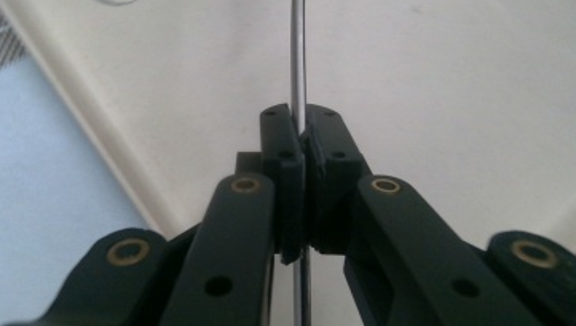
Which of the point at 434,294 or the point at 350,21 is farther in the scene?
the point at 350,21

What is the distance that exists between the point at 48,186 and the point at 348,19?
5.64 inches

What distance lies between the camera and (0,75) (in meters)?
0.126

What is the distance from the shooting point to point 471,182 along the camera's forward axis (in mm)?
167

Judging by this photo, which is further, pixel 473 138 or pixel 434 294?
pixel 473 138

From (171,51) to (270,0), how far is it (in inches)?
1.92

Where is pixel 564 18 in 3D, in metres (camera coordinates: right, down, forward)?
(0.146, -0.077, 0.190)

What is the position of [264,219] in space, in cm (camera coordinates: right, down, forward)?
(-0.5, 1.1, 7.0)

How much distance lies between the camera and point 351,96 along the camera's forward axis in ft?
0.513

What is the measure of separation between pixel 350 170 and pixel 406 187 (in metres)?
0.014

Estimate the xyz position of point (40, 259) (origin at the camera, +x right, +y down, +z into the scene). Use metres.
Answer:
(-0.091, 0.036, 0.122)

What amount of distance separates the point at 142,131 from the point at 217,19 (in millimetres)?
57

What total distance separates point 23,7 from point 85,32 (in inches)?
0.89

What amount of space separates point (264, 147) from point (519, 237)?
0.060 metres

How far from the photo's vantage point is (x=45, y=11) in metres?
0.129

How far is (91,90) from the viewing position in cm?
12.9

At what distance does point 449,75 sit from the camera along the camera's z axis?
0.556 feet

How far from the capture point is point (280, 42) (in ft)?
0.495

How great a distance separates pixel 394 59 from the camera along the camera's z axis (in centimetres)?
16.3

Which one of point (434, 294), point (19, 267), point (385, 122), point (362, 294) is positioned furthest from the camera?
point (385, 122)

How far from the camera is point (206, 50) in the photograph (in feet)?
0.470

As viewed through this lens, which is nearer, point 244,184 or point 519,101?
point 244,184

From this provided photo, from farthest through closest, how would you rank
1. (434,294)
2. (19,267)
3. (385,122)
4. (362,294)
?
1. (385,122)
2. (19,267)
3. (362,294)
4. (434,294)
